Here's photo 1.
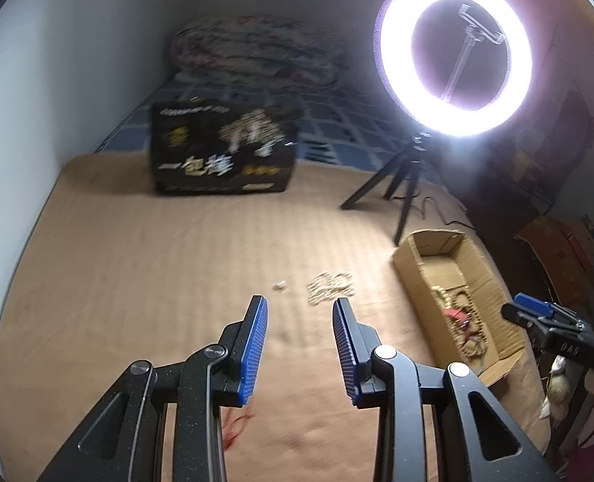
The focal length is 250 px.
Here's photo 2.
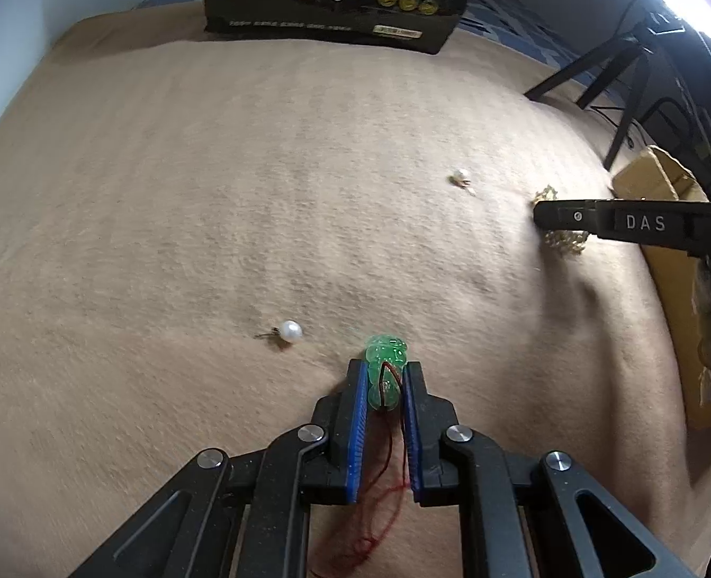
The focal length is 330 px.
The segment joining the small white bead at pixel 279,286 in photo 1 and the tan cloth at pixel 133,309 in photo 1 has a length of 0.190m.
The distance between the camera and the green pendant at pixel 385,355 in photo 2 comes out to 0.124m.
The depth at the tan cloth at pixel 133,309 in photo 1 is 0.247m.
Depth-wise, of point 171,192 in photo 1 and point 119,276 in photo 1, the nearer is point 119,276 in photo 1.
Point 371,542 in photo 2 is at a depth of 0.100m.
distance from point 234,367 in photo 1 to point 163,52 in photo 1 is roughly 1.092m
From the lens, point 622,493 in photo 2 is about 0.119m away.
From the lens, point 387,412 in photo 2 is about 0.125m away.
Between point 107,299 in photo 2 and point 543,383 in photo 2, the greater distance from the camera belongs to point 543,383 in photo 2.
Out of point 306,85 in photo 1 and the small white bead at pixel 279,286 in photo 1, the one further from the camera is point 306,85 in photo 1.
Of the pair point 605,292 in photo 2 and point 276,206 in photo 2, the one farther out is point 605,292 in photo 2.
